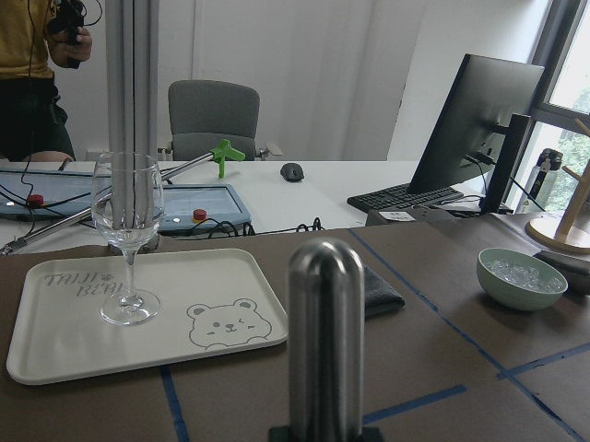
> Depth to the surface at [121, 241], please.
Depth: 47.4 centimetres.
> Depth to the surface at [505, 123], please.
Depth: 114.5 centimetres.
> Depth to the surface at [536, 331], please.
Depth: 63.1 centimetres.
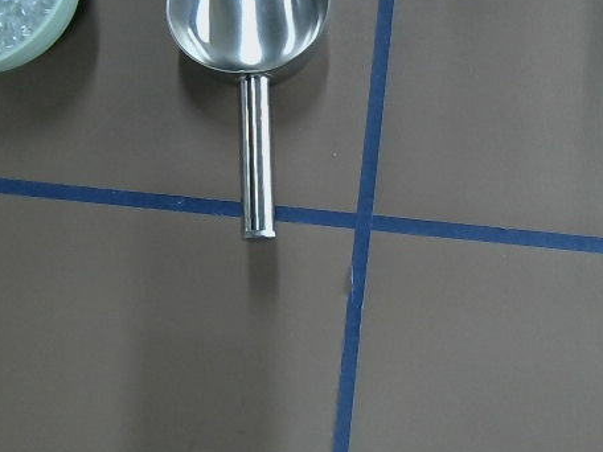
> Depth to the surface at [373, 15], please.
Depth: 39.3 centimetres.
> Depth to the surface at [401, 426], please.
Depth: 37.8 centimetres.
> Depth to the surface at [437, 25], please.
Depth: 39.0 centimetres.
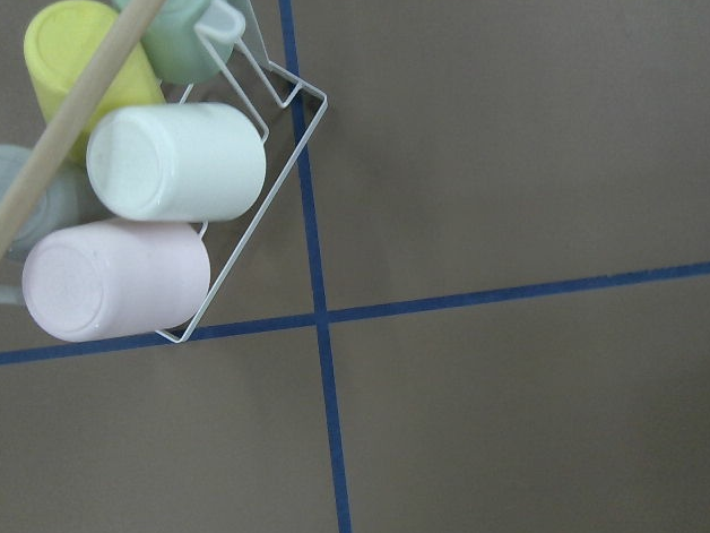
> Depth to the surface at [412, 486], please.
Depth: 42.3 centimetres.
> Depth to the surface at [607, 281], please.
Depth: 43.7 centimetres.
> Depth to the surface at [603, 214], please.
Depth: 44.2 centimetres.
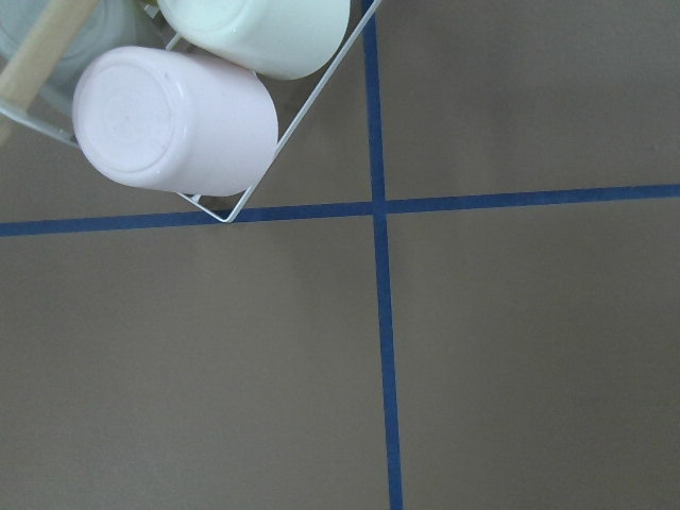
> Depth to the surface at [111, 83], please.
Depth: 20.4 centimetres.
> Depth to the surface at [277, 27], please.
Depth: 22.4 centimetres.
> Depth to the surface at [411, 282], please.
Depth: 37.1 centimetres.
